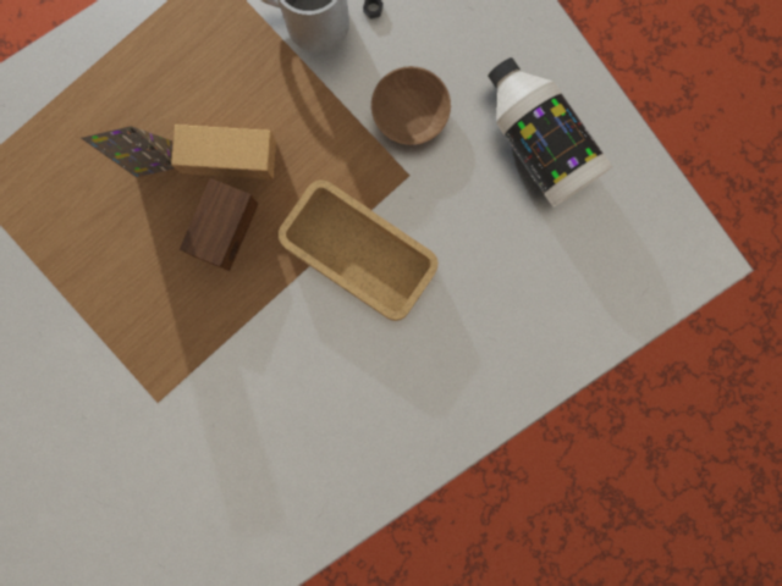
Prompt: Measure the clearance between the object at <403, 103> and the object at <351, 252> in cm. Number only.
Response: 7.2

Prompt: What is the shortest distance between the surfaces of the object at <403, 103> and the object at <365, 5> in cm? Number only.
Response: 6.8

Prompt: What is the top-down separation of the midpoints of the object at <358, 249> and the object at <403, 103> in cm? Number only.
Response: 15.6

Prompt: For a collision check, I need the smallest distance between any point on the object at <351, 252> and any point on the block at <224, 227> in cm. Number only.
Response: 3.7

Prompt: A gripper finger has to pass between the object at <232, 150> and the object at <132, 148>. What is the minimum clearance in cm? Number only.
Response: 0.4

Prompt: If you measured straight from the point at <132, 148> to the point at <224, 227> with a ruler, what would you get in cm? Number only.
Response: 10.8

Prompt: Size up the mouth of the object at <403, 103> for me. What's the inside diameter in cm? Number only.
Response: 7.6

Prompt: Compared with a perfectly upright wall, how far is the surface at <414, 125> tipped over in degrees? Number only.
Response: 90

